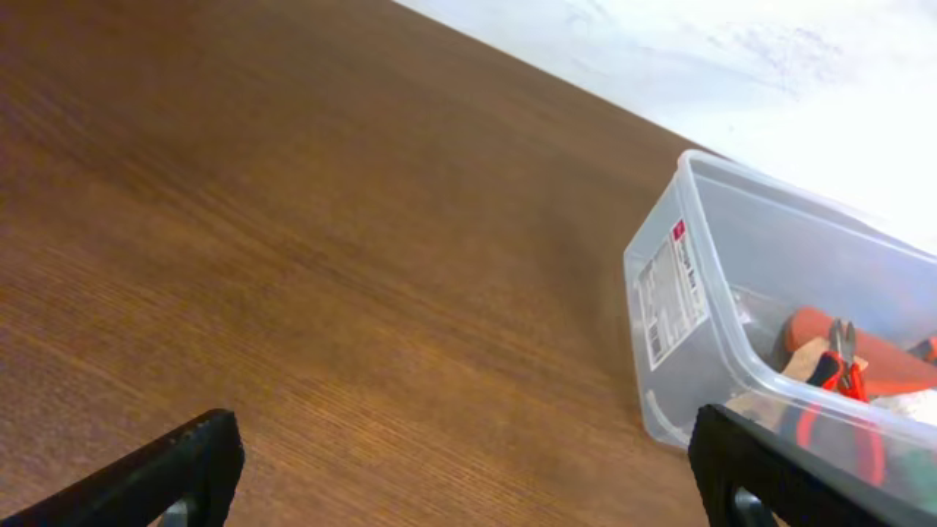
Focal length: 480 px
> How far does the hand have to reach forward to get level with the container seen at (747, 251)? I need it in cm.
27.0 centimetres
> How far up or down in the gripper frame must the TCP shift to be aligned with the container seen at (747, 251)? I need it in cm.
8.2 centimetres down
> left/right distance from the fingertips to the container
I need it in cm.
21.9 centimetres to the right
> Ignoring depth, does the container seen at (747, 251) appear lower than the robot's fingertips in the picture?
no
